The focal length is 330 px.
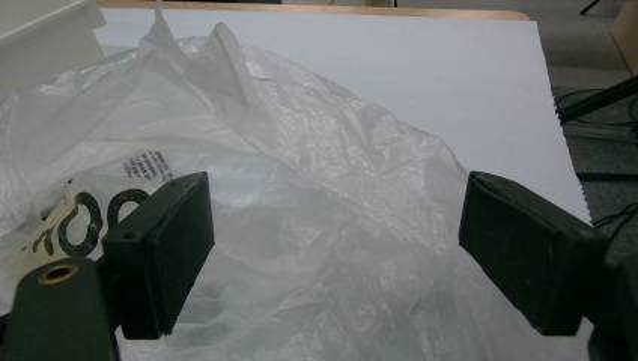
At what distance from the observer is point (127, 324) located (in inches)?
2.69

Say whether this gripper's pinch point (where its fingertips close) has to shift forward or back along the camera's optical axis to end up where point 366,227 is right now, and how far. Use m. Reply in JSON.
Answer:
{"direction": "forward", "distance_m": 0.068}

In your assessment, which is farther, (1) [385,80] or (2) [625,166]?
(2) [625,166]

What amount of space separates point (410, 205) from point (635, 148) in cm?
145.3

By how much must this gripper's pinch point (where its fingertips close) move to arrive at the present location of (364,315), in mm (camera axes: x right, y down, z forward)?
(13, 57, 42)

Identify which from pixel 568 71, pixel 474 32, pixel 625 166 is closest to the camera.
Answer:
pixel 474 32

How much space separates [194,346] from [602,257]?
0.16 metres

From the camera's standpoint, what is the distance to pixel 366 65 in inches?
12.50

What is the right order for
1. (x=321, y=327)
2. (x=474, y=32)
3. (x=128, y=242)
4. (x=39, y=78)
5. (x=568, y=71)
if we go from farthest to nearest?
1. (x=568, y=71)
2. (x=474, y=32)
3. (x=39, y=78)
4. (x=321, y=327)
5. (x=128, y=242)

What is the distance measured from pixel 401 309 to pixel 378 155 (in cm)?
9.9

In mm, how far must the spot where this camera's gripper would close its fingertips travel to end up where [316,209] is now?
81

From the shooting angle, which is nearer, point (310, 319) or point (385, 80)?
point (310, 319)

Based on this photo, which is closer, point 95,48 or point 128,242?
point 128,242

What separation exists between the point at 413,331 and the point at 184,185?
12.2 centimetres

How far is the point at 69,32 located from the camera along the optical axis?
0.28 m

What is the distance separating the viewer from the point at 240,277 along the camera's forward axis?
17.0 cm

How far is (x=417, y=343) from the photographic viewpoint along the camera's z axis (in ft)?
0.48

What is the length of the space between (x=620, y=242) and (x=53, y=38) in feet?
4.32

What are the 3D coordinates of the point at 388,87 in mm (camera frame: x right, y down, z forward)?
(62, -81, 288)

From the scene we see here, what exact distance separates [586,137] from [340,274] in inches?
57.62

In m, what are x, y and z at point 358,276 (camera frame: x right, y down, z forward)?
(0.020, 0.048, 0.164)

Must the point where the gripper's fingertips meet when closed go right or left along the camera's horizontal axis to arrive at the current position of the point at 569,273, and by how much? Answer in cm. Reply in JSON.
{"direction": "right", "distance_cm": 4.2}

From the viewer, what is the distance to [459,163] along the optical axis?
214mm

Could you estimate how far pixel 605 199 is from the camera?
104.2 centimetres

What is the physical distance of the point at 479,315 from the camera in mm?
145

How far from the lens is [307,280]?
165 millimetres

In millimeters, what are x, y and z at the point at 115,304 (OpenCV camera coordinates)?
(-40, 25, 64)
